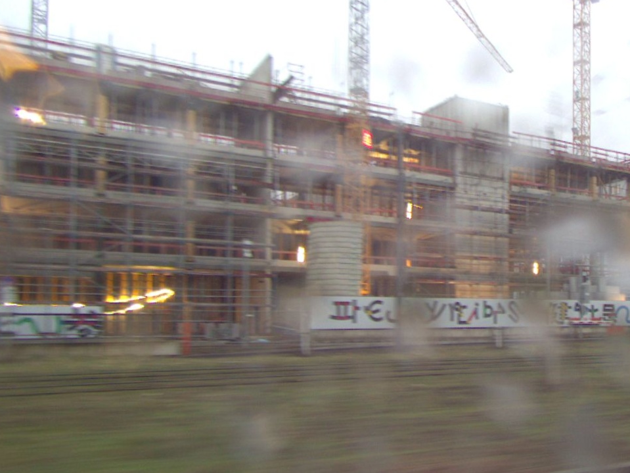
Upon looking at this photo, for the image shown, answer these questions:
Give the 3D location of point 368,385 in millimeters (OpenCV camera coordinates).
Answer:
(1183, 3124, 14055)

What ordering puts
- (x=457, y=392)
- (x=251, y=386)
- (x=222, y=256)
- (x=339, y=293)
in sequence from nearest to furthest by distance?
(x=457, y=392) → (x=251, y=386) → (x=339, y=293) → (x=222, y=256)

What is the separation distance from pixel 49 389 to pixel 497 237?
152ft

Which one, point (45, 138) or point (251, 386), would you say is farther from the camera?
point (45, 138)

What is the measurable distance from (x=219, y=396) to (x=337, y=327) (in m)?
29.3

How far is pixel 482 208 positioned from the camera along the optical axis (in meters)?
54.0

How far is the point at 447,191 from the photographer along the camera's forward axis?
54798mm

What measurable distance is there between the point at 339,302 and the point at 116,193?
1556cm

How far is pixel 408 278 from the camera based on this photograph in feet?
188

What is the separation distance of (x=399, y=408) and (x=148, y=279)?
4228cm

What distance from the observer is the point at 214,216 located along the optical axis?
160 ft

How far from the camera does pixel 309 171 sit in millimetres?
49494

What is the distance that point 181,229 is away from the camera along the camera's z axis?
144 ft

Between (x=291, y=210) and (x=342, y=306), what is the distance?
383 inches

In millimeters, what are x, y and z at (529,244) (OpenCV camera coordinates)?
(21830, 644, 63730)

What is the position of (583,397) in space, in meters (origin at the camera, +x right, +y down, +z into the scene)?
(4.44, 2.55, 10.06)

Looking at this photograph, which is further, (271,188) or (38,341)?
(271,188)

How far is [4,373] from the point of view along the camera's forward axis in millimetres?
19198

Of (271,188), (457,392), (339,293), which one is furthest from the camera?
(271,188)

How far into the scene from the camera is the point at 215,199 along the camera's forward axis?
51636 mm

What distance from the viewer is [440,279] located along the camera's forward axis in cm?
5091

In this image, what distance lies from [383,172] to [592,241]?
72.2 feet

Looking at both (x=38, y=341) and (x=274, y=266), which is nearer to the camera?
(x=38, y=341)
